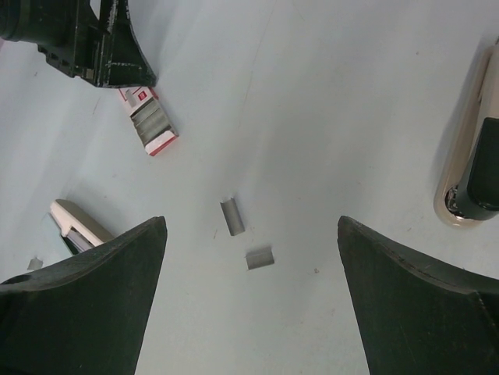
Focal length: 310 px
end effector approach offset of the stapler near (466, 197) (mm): 39
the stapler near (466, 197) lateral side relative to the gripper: right
